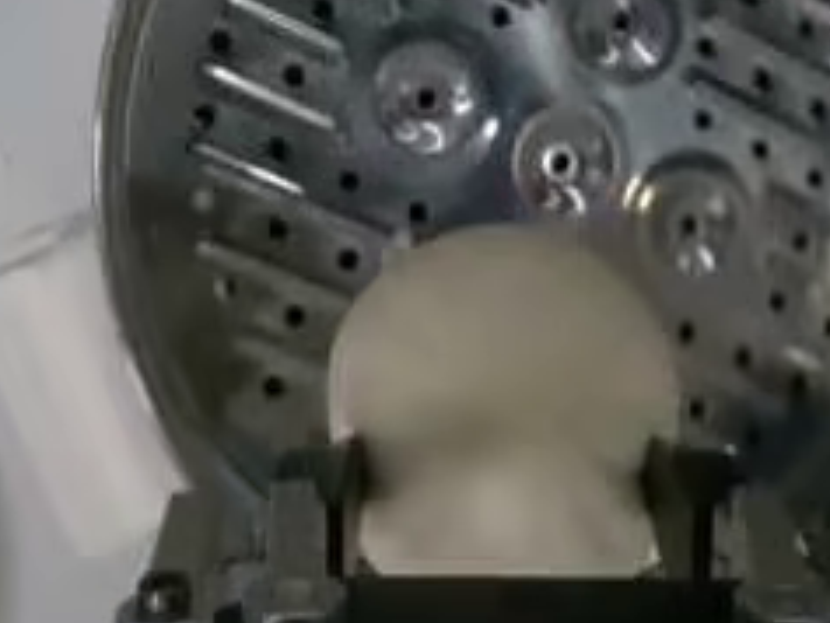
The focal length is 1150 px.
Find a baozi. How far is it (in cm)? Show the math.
Pixel: (502, 390)
Endpoints: (330, 400), (681, 400)
Apparent span = 681 - 330 = 351 px
Real span ~ 7.3 cm
Distance = focal length * real span / apparent span = 1150 * 7.3 / 351 = 23.9 cm
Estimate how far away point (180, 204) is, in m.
0.34
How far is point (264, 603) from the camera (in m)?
0.15
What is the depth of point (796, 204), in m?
0.40
